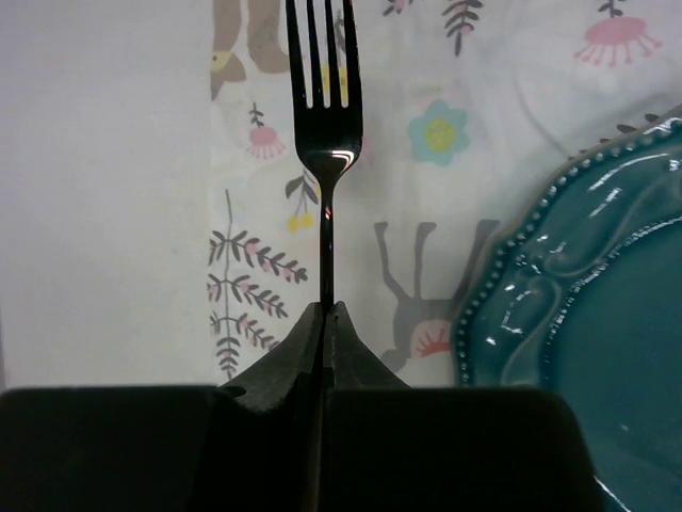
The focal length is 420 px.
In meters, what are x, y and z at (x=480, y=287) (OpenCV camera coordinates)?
(0.054, 0.011, 0.166)

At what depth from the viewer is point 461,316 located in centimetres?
17.1

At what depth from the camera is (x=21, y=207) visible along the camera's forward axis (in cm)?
36.1

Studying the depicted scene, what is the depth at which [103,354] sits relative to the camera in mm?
328

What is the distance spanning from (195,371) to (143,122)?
0.554ft

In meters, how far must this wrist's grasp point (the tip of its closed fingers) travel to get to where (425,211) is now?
0.071

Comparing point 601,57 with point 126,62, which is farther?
point 126,62

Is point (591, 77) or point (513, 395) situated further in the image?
point (591, 77)

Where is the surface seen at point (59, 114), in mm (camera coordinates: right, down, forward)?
(-219, -111, 320)

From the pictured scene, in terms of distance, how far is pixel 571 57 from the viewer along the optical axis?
156 mm

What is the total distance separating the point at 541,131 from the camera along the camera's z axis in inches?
6.42

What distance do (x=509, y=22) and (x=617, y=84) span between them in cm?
4.7

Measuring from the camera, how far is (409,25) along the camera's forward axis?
184 millimetres

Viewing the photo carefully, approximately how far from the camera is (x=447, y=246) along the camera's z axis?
0.186 meters

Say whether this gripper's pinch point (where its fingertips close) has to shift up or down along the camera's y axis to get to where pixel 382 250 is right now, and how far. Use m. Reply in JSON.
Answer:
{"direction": "up", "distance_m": 0.023}

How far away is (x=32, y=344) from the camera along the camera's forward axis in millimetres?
378

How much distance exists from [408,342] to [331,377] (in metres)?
0.122

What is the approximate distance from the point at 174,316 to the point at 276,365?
0.715ft

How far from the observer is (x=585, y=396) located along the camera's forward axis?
164mm

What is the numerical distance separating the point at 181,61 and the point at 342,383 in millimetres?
246

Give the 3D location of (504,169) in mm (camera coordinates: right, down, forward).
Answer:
(66, -37, 171)

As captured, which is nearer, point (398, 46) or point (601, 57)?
point (601, 57)

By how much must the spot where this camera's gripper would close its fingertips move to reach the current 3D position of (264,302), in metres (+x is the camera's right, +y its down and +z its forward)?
(-0.040, 0.006, 0.095)

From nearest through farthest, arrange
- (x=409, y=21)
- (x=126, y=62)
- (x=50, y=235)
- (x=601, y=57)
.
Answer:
(x=601, y=57) < (x=409, y=21) < (x=126, y=62) < (x=50, y=235)

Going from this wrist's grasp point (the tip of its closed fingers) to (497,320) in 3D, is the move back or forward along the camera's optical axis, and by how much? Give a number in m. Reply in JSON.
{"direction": "forward", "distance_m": 0.020}

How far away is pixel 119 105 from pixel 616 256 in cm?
30.4

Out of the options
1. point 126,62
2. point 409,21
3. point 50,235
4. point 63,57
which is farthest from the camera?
point 50,235
